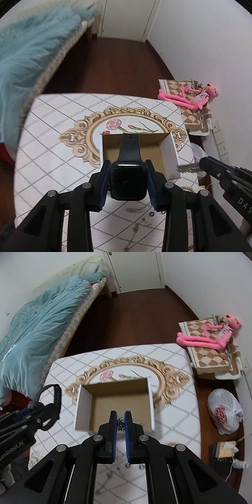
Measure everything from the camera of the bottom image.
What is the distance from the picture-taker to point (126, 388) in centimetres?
32.0

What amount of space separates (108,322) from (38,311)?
1.043 metres

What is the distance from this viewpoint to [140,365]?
384 millimetres

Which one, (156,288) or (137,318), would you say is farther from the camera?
(156,288)

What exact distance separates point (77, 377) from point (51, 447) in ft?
0.907

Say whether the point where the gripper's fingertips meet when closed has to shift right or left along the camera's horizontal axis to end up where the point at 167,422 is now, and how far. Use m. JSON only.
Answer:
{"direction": "right", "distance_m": 0.112}

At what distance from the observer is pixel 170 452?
64 mm

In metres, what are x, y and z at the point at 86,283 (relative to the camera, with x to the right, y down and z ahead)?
(-0.427, -1.085, 0.988)

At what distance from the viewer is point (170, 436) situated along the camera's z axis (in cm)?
25.9

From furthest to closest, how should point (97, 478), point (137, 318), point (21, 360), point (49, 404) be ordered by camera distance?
point (137, 318) → point (21, 360) → point (97, 478) → point (49, 404)

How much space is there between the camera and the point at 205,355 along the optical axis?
23.98 inches

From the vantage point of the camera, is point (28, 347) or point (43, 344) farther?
point (43, 344)

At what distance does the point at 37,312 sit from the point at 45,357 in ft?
4.249

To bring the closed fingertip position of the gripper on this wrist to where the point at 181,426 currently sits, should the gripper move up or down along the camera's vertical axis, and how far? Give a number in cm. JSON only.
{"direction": "down", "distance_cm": 7.9}

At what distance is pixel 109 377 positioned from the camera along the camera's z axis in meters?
0.387

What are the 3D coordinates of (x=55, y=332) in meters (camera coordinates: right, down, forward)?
(-0.388, -0.262, 0.544)

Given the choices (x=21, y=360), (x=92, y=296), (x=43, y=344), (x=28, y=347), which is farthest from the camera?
(x=92, y=296)

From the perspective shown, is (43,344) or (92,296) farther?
(92,296)

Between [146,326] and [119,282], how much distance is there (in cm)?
138.2

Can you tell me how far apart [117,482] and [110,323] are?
4.829ft

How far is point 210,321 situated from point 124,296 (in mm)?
1637

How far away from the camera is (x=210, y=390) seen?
2.292 feet

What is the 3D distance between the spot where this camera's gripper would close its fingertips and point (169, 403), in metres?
0.216

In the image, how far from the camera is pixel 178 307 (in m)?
1.311

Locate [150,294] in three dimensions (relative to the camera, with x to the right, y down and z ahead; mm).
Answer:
(425, -1416, 1650)

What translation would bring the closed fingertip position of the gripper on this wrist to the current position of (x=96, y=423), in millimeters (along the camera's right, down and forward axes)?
(-78, 86, 186)

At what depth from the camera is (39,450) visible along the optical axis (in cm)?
28.9
